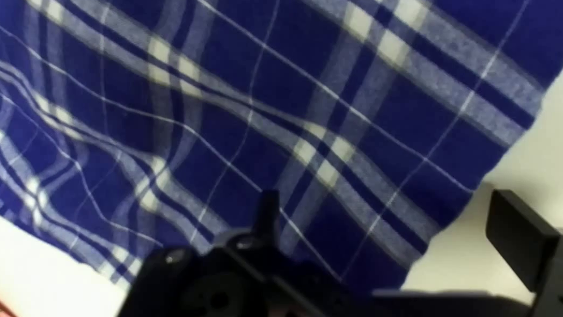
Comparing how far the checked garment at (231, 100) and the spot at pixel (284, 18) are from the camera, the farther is the checked garment at (231, 100).
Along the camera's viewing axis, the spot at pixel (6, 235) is 35.9 cm out.
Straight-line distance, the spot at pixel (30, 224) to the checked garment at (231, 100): 17.5 cm.
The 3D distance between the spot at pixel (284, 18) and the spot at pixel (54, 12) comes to 11.7 cm.
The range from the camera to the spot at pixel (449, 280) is 17.9 cm.
